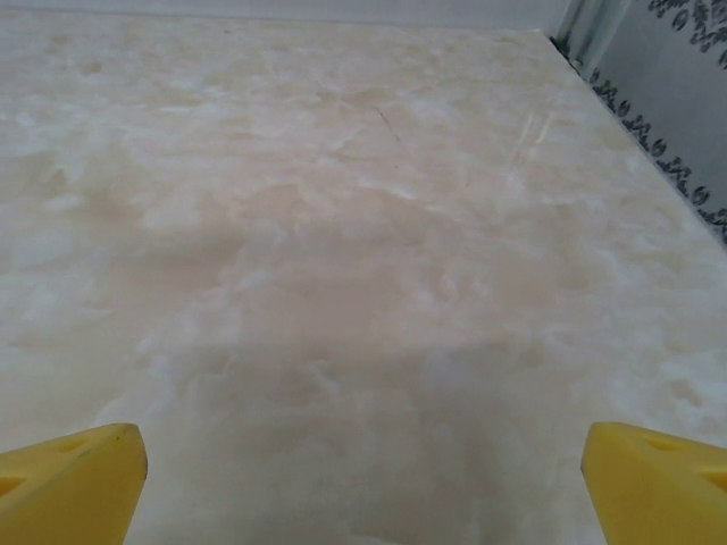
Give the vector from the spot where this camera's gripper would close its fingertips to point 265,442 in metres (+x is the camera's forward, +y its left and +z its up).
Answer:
(0.068, 0.036, -0.025)

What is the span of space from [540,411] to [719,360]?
0.322 ft

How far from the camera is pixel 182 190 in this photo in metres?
0.236

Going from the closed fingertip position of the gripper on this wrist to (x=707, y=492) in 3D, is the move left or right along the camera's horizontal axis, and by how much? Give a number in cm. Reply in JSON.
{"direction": "right", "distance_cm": 4.9}

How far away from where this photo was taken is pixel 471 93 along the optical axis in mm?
330

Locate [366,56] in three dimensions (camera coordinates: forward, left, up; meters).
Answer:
(0.348, -0.002, 0.173)

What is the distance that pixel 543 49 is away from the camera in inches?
15.41

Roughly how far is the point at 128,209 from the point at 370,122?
157 millimetres

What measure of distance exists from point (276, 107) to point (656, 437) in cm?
27.7

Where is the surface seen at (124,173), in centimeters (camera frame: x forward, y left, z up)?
(24.0, 12.9, 5.6)

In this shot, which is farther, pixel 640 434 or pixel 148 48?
pixel 148 48

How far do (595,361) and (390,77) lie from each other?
24.4 cm

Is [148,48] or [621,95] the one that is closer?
[148,48]

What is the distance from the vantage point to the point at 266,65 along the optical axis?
0.324 metres

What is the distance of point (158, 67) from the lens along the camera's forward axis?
307 millimetres

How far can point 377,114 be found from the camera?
300 millimetres

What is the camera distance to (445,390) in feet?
0.597

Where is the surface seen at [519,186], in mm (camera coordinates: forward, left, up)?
(269, -94, 55)

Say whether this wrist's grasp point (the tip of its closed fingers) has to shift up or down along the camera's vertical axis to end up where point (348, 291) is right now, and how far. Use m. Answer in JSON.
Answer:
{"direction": "up", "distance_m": 0.029}

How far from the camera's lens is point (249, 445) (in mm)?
161

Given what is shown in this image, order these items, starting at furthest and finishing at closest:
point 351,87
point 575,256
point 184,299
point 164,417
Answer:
point 351,87
point 575,256
point 184,299
point 164,417

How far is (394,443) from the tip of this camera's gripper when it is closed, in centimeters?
7.9

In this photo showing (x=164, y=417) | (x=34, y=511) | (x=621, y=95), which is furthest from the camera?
(x=621, y=95)

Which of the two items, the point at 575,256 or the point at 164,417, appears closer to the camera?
the point at 164,417

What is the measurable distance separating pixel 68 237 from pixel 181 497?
136 mm

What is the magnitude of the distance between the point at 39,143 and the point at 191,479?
212 mm

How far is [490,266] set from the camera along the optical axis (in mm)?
226
